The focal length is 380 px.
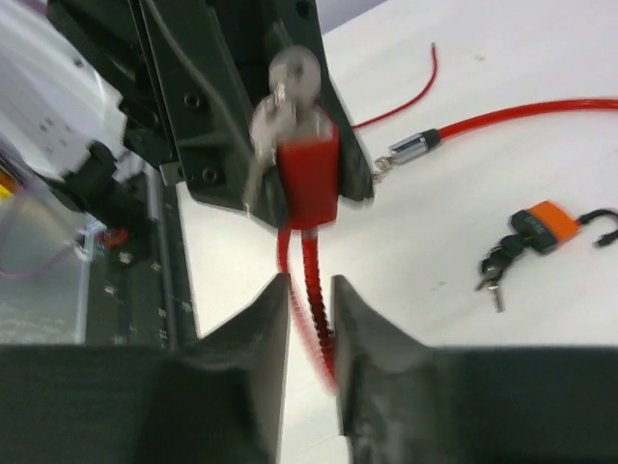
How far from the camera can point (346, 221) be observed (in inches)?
17.85

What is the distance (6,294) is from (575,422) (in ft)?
2.512

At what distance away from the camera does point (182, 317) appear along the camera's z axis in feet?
1.518

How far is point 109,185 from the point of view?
20.61 inches

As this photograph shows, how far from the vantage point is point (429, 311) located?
0.361 meters

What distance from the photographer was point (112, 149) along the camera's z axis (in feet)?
1.791

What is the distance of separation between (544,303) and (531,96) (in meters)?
0.279

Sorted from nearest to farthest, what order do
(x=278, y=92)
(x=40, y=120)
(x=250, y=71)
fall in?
(x=278, y=92)
(x=250, y=71)
(x=40, y=120)

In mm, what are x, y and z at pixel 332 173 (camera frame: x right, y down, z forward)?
(6, -17, 104)

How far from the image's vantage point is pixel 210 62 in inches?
4.67

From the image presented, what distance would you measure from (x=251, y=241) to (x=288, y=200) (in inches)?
15.32

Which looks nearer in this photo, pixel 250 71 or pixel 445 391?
pixel 445 391

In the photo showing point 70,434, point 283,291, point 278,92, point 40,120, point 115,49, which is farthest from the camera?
point 40,120

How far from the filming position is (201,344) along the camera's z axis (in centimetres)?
8.0

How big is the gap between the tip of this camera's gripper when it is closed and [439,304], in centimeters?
24.9

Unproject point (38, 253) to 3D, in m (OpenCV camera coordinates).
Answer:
(-0.462, 0.029, 0.630)

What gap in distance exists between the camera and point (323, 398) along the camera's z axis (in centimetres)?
34.8

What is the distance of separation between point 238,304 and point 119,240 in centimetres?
24.2

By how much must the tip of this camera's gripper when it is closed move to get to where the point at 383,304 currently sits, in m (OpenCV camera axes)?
(0.072, 0.050, 0.230)

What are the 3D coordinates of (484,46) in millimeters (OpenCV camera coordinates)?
(252, -277, 548)

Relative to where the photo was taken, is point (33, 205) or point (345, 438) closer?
point (345, 438)

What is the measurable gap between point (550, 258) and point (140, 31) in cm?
36.8

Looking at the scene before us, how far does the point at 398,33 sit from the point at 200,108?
0.604 meters

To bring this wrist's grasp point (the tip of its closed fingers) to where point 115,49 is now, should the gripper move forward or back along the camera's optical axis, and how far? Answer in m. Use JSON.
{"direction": "forward", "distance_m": 0.060}

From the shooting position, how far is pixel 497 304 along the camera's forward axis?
34.2 cm

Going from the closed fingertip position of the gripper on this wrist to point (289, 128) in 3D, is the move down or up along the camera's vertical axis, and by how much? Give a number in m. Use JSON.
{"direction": "up", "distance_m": 0.046}

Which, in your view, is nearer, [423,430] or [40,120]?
[423,430]
